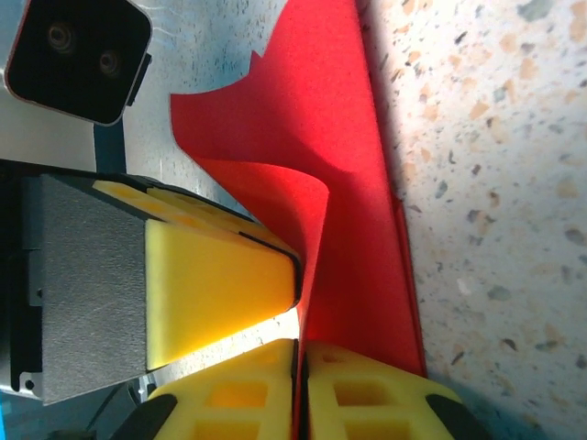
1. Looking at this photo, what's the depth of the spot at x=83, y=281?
86 mm
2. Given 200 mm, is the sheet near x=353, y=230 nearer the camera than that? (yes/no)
yes
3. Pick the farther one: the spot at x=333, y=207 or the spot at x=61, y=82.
the spot at x=61, y=82
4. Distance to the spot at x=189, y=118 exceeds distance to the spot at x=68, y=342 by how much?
80 mm
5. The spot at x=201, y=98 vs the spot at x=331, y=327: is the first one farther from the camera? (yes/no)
yes
